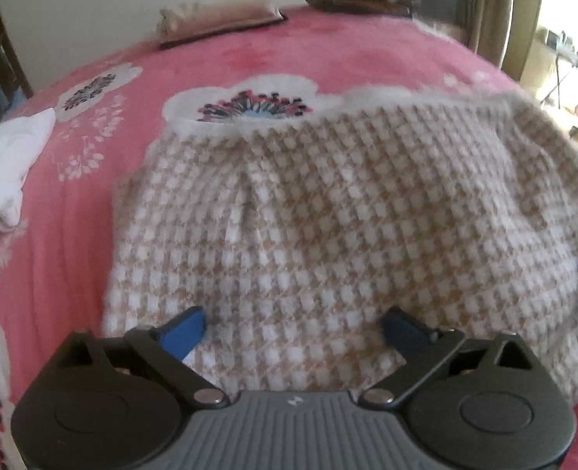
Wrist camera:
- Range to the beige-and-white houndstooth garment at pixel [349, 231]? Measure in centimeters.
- 15.5 cm.
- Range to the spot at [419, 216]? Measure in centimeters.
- 15.2 cm.
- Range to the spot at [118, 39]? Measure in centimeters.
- 110.7 cm.
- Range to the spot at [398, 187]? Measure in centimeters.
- 16.0 cm.
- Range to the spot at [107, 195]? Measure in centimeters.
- 23.7 cm.
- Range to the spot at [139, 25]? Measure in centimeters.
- 108.0 cm.
